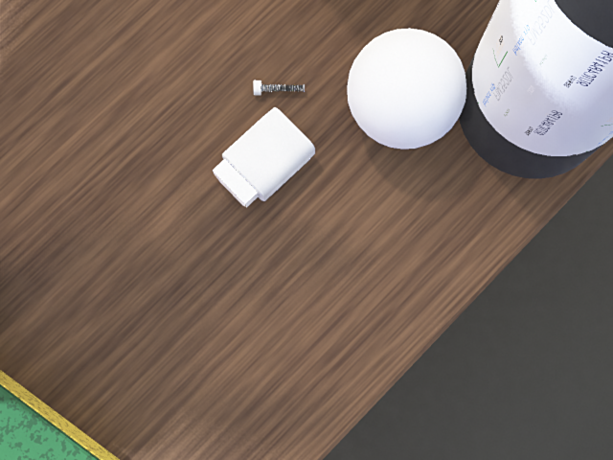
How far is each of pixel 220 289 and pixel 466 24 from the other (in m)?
0.19

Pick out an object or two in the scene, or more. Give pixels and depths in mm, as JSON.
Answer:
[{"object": "ball", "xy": [406, 88], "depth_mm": 355}, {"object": "bolt", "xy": [261, 87], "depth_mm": 408}]

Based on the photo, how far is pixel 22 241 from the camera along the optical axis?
400mm

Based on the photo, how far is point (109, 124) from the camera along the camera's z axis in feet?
1.35

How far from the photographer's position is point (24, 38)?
42.1cm

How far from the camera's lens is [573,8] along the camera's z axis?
9.96 inches

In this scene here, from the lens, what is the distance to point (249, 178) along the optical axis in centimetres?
38.6

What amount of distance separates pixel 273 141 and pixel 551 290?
2.390 feet

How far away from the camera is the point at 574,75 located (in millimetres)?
284

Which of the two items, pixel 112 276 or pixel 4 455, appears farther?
pixel 112 276

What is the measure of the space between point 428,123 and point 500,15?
0.207 ft

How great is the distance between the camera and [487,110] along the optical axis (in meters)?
0.36

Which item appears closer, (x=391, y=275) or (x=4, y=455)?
(x=4, y=455)

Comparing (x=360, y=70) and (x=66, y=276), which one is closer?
(x=360, y=70)

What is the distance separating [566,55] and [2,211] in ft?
0.92

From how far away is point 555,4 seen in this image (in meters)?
0.26

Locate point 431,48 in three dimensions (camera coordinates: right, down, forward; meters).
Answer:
(0.056, -0.082, 0.360)

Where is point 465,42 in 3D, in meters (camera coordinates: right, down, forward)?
(0.083, -0.098, 0.418)
